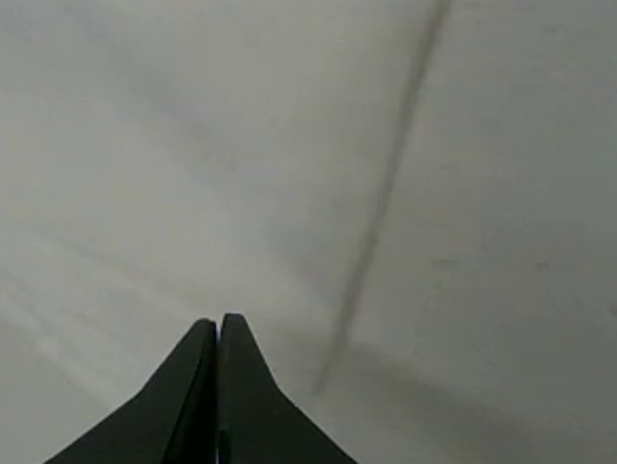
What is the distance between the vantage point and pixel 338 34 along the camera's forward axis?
192 mm

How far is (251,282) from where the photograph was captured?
0.678 feet

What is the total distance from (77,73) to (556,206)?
0.141 m

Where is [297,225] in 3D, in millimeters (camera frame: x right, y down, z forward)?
(-3, -2, 199)

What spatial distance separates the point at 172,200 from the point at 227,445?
0.137 meters

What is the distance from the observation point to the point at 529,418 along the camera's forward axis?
169 mm

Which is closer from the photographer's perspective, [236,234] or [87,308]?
[236,234]

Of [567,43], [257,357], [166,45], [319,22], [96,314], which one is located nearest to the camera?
[257,357]

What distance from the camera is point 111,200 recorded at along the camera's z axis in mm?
233

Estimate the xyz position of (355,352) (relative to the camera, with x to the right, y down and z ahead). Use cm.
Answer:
(1.0, 2.7, 19.1)

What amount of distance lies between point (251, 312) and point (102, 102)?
0.076m

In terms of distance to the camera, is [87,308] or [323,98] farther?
[87,308]

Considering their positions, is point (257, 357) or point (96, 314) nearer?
point (257, 357)

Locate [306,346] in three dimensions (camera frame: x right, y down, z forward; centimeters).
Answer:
(-0.1, 2.7, 19.8)

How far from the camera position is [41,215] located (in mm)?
250

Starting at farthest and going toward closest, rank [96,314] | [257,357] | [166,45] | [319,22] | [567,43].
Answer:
[96,314], [166,45], [319,22], [567,43], [257,357]

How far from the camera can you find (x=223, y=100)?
0.677ft

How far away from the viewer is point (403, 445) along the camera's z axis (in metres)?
0.184

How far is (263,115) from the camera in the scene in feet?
0.661

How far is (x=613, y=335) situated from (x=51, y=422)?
6.55 inches

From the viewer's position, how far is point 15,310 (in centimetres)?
25.7

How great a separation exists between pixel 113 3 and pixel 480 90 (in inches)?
4.17
